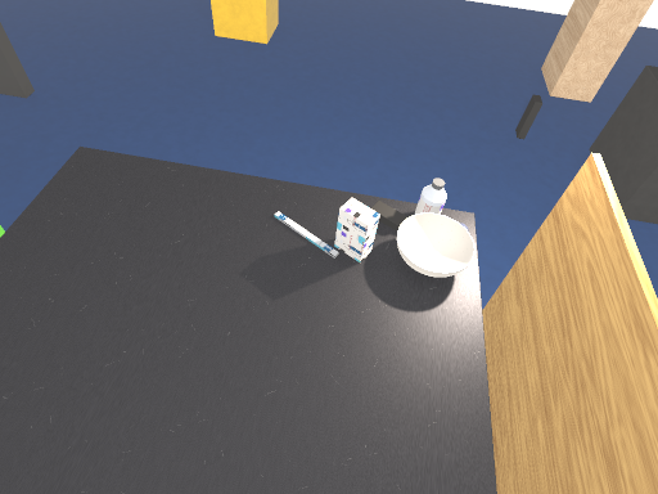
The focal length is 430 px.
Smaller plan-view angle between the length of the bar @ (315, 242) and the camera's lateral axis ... 39 deg
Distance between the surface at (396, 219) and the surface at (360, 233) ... 181 mm
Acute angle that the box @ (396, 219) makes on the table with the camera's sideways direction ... 38 deg
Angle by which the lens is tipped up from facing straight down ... 39 deg
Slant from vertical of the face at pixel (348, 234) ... 0 deg
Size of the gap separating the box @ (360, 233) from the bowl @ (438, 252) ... 52 mm
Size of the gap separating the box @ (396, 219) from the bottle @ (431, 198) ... 23 mm
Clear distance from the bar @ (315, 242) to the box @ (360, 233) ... 13 mm
